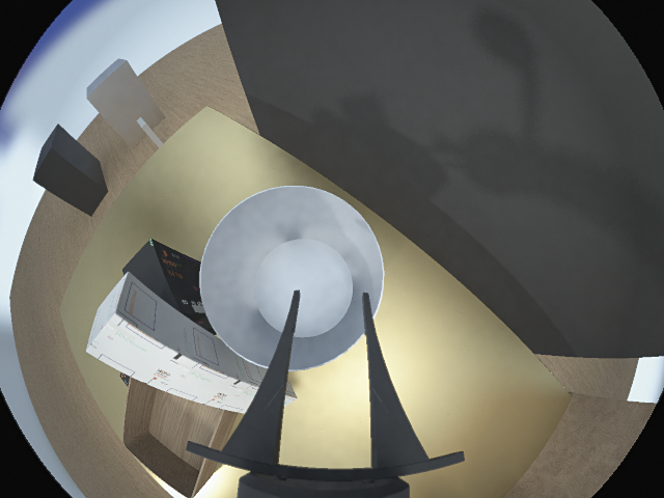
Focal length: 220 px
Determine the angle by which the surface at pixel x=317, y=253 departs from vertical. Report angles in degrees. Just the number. 90
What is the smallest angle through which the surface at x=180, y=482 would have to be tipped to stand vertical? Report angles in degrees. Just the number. 0
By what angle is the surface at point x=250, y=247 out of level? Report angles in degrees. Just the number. 81
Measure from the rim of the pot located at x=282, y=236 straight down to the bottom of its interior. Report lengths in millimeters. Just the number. 103
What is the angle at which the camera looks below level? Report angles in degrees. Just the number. 74
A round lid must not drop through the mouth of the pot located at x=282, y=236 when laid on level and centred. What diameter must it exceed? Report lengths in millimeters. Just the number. 150
